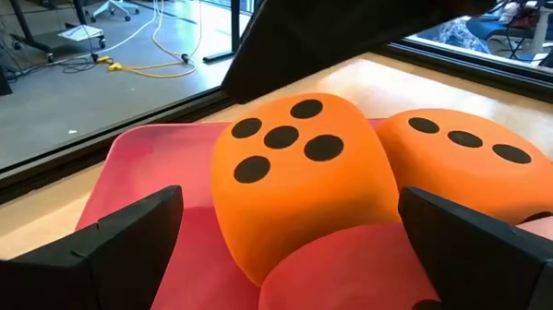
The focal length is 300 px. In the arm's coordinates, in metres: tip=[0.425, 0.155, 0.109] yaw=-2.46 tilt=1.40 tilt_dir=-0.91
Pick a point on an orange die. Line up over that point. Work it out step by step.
Orange die: at (467, 172)
Going straight down, the gripper lands at: (280, 236)
Offset right in the picture ≈ 0.101 m
Offset up in the picture ≈ 0.044 m
Picture right, in the arm's axes = (cos(yaw), sin(yaw)) = (cos(-2.46), sin(-2.46)) = (-0.777, -0.630)
Picture up, in the arm's axes = (-sin(yaw), cos(yaw)) = (0.630, -0.777)
Move = offset right × picture right + offset up × picture up = 0.101 × (-0.777, -0.630) + 0.044 × (0.630, -0.777) = (-0.051, -0.098) m
New position = tip + move = (0.425, 0.155) + (-0.051, -0.098) = (0.374, 0.057) m
Distance to move = √((-0.051)² + (-0.098)²) = 0.110 m
Lined up to begin with (within 0.02 m)? 0.110 ≥ 0.02, so no
